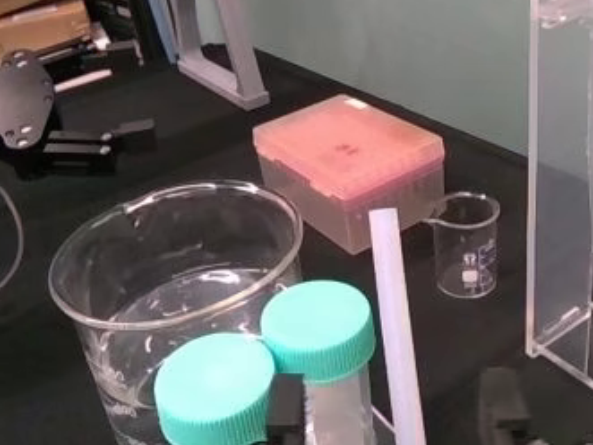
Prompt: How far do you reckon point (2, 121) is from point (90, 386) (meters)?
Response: ~0.152 meters

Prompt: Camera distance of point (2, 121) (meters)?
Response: ~0.397 meters

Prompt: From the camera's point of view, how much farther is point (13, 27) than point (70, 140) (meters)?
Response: ~1.320 meters

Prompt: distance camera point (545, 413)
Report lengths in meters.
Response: ~0.324 meters

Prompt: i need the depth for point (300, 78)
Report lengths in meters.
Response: ~0.731 meters

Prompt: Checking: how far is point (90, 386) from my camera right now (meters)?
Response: ~0.389 meters

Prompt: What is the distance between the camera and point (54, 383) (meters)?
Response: ~0.396 meters

